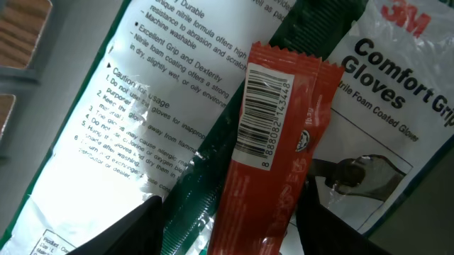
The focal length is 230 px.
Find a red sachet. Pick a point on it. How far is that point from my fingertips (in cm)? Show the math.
Where the fingertips would meet: pixel (226, 209), depth: about 9.5 cm
Red sachet: pixel (276, 142), depth: about 7.7 cm
Forward = object depth - fingertip depth = 7.7 - 9.5 = -1.8 cm
Right of the fingertips: about 1.7 cm
Down from the fingertips: about -2.9 cm
Total distance = sqrt(forward^2 + right^2 + down^2) = sqrt((-1.8)^2 + 1.7^2 + (-2.9)^2) = 3.8 cm
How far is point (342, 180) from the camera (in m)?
0.089
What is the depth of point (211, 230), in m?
0.096
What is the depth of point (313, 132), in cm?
7.9
